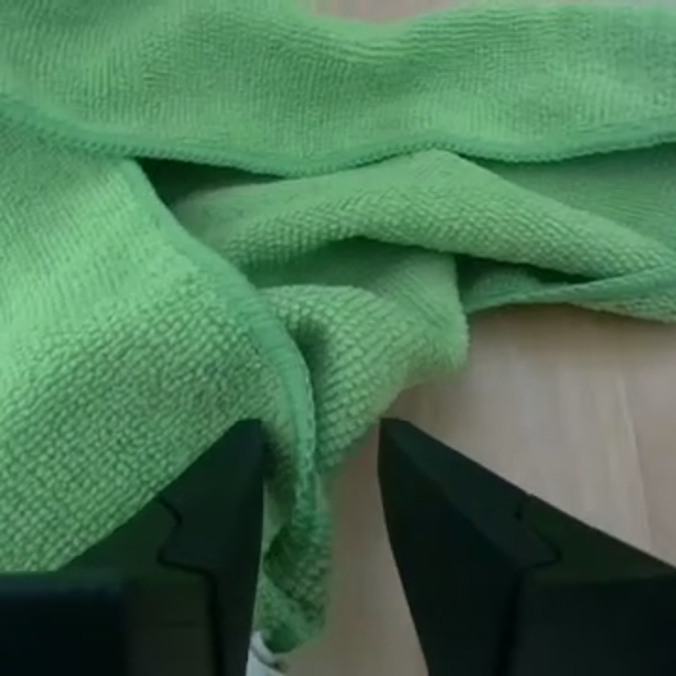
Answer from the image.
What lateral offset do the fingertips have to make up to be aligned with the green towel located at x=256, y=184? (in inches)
Left 0.5 inches
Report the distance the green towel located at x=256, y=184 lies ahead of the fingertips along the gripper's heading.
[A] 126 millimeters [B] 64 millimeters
B
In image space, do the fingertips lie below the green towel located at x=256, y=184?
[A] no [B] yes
B
